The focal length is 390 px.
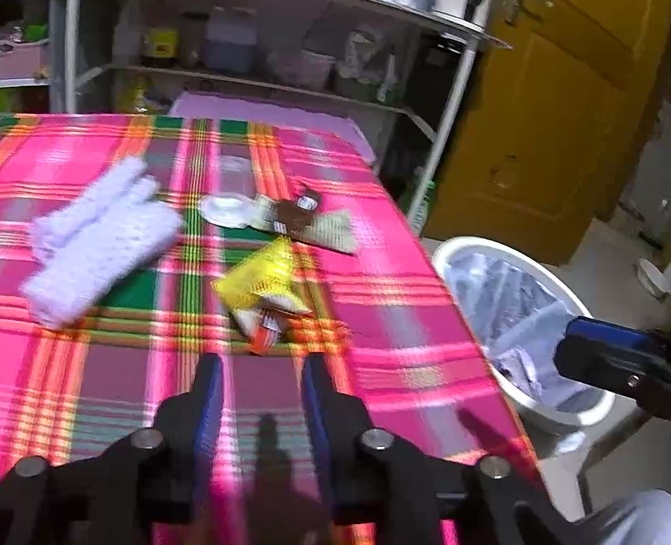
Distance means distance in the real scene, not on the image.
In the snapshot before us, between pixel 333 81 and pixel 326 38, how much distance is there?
0.610 feet

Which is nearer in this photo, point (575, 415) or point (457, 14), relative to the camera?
point (575, 415)

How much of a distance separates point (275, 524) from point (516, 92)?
1289 millimetres

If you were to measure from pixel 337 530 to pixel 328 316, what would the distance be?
5.02 inches

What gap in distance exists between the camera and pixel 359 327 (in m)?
0.24

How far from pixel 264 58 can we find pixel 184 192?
0.99 metres

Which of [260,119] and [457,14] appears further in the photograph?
[260,119]

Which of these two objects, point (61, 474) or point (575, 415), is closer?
point (61, 474)

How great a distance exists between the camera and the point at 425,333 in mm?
253

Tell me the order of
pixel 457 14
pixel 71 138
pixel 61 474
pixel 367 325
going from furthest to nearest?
pixel 457 14
pixel 71 138
pixel 367 325
pixel 61 474

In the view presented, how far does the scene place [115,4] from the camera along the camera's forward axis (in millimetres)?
858

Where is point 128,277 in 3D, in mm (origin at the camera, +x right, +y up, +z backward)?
(-124, -4, -214)

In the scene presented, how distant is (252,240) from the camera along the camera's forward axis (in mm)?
275

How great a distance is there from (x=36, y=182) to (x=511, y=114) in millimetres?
1264

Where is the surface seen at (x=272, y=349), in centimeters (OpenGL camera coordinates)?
(-3.4, -4.2, -20.8)

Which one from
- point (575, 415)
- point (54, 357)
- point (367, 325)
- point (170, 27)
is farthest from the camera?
point (170, 27)

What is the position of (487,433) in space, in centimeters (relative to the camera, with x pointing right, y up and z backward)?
(9.1, -9.2, -20.2)

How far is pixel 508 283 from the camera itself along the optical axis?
459 mm

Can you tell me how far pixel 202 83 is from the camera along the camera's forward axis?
109.9 cm

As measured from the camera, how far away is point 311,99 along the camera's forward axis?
1.18 m

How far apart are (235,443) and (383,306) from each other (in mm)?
135

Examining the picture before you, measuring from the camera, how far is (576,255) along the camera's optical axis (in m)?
1.75

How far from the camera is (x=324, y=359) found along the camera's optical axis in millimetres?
116
